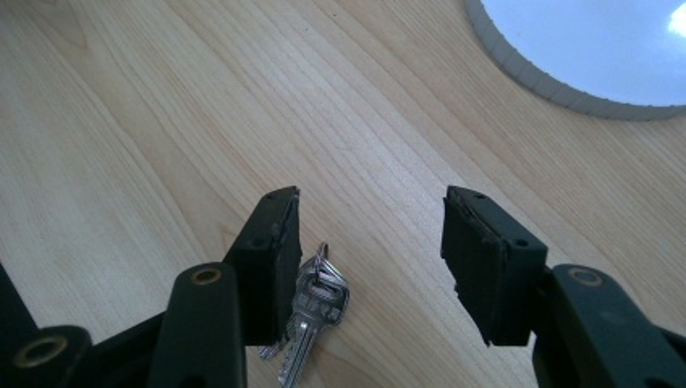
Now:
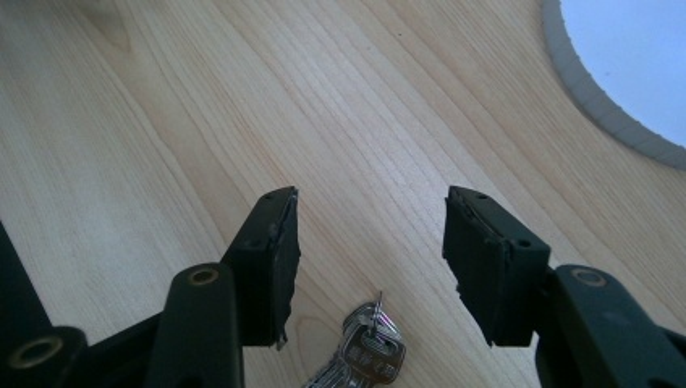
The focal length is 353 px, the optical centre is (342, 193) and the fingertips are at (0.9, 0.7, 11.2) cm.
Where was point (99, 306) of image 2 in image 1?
[85, 305]
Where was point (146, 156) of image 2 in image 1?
[109, 145]
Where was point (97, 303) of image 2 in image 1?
[83, 302]
